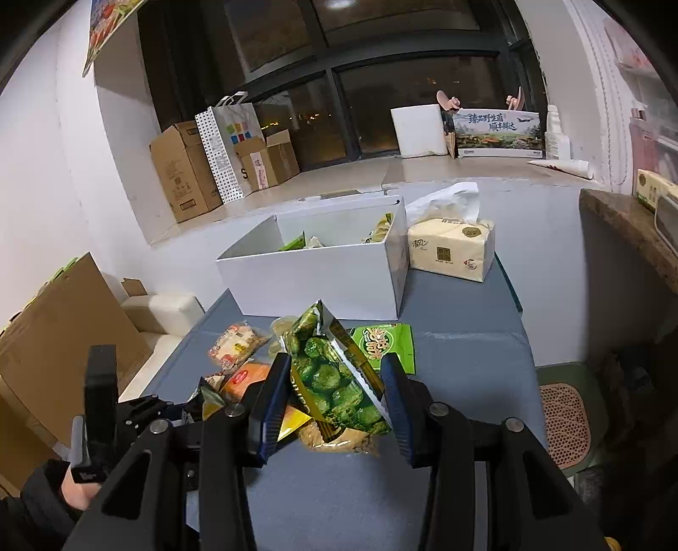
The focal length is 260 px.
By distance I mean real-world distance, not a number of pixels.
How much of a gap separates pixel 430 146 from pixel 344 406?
2.854ft

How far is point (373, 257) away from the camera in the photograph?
305 millimetres

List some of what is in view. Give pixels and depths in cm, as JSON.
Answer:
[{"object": "white box", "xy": [314, 280], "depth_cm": 35.5}, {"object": "green pea-snack bag", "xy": [335, 377], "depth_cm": 9.6}]

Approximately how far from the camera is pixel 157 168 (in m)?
0.81

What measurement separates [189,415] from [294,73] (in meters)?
1.17

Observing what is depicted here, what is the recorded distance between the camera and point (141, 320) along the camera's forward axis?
1038 millimetres

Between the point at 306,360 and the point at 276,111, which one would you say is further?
the point at 276,111

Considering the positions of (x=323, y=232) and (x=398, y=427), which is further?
(x=323, y=232)

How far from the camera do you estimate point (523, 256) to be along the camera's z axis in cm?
48.0

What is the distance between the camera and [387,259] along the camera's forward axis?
11.86 inches

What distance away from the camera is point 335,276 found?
338 mm

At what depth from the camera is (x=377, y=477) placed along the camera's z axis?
190mm

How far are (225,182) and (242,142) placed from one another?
17.1cm

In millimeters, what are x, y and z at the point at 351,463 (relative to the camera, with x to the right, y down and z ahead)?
(17, 160, 208)

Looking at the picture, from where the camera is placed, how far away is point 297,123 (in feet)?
3.14

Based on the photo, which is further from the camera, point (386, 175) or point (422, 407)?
point (386, 175)

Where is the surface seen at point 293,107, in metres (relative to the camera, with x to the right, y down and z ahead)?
(-0.177, -0.803, 0.910)

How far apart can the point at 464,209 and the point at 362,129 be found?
0.78 m
